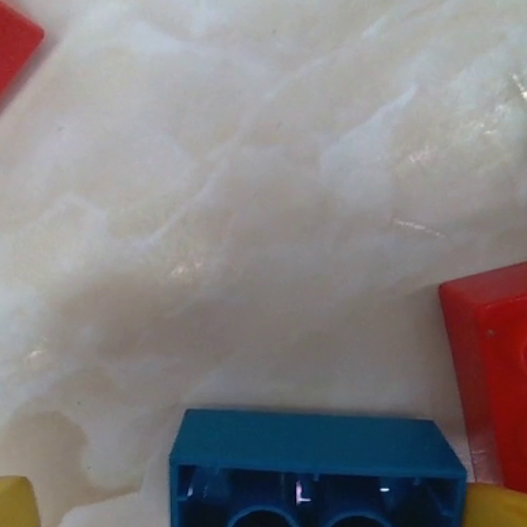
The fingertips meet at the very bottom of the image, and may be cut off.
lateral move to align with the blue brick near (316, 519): right by 1.3 centimetres
